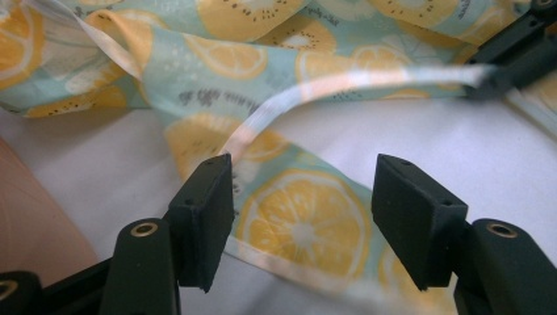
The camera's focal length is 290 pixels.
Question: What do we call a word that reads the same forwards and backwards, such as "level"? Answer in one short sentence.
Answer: It is called a palindrome.

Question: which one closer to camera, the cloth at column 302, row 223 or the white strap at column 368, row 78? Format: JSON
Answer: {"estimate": "cloth"}

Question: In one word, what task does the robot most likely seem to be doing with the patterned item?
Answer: Folding

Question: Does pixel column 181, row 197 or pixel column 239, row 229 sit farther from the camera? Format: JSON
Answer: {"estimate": "pixel column 239, row 229"}

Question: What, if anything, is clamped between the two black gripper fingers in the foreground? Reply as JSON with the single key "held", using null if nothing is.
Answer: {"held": null}

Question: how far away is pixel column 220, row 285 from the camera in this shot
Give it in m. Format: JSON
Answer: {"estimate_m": 0.107}

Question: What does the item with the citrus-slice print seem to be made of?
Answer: Thin woven fabric

